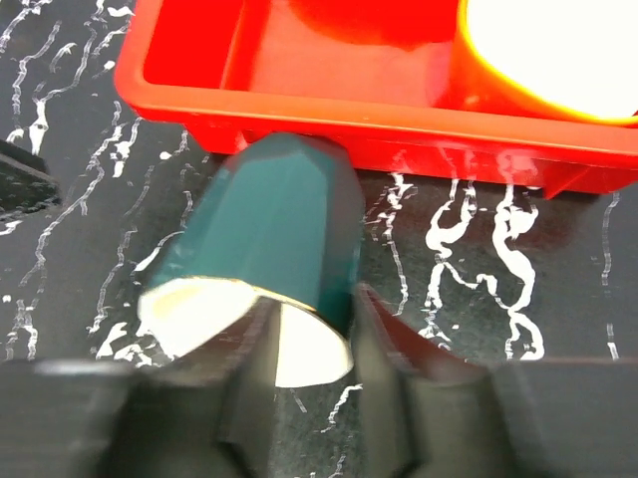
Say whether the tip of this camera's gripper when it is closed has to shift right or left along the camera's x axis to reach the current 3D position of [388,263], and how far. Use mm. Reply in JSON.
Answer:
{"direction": "right", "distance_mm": 41}

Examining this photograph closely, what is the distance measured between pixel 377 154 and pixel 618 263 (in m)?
0.16

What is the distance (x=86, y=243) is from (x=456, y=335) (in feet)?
0.77

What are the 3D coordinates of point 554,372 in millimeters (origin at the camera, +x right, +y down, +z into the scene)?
(20, 11, 34)

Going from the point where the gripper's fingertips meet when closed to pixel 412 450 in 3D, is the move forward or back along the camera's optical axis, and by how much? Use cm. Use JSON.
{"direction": "back", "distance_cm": 9.2}

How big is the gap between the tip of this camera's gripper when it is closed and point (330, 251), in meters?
0.02

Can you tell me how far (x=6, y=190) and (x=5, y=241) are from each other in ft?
0.47

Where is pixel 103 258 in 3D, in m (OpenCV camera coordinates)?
(-0.139, 0.010, 0.246)

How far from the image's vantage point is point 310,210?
156 millimetres

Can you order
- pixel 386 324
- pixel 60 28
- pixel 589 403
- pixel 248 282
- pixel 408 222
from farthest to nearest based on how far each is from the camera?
pixel 60 28 → pixel 408 222 → pixel 248 282 → pixel 386 324 → pixel 589 403

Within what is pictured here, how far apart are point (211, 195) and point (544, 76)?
0.16 metres

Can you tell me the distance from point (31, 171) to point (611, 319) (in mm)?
294

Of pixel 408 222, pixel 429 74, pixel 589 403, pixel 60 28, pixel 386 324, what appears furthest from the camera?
pixel 60 28

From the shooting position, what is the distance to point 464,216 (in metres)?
0.24

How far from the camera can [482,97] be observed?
0.626 feet

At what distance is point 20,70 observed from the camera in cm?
28.7

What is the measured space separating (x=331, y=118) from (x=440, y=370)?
0.13 meters

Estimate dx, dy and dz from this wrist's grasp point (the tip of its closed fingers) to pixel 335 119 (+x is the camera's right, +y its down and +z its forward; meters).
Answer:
(0.007, -0.074, 0.023)

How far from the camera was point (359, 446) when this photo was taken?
211mm

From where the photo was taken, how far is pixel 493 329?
222 millimetres

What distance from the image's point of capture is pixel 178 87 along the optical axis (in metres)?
0.18

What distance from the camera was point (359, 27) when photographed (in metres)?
0.28

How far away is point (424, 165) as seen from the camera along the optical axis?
0.736ft

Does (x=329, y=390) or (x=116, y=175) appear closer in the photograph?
(x=329, y=390)

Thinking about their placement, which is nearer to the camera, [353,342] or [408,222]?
[353,342]

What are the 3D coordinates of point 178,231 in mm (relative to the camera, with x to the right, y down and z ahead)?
(-92, -7, 248)

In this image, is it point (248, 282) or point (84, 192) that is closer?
point (248, 282)
